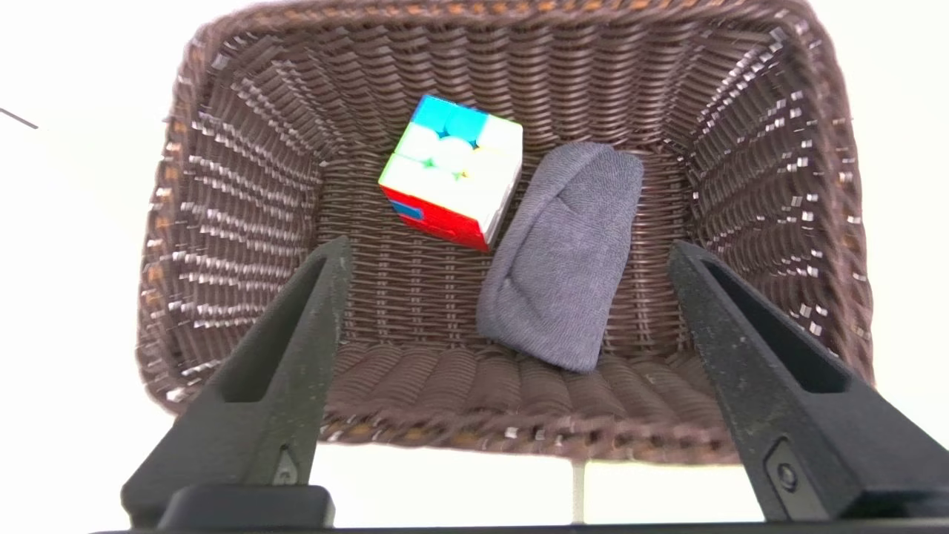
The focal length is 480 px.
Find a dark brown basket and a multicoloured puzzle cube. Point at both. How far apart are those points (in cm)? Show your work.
Dark brown basket: pixel (697, 82), depth ≈ 25.0 cm
Multicoloured puzzle cube: pixel (453, 167), depth ≈ 24.4 cm
Offset in the image plane ≈ 13.6 cm
Depth offset = 25.0 − 24.4 = 0.6 cm
Straight-line distance = √(offset in the image plane² + depth offset²) = √(13.6² + 0.6²) = 13.6 cm
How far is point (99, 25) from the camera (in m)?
0.397
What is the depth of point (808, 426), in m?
0.072
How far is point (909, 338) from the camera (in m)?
0.264
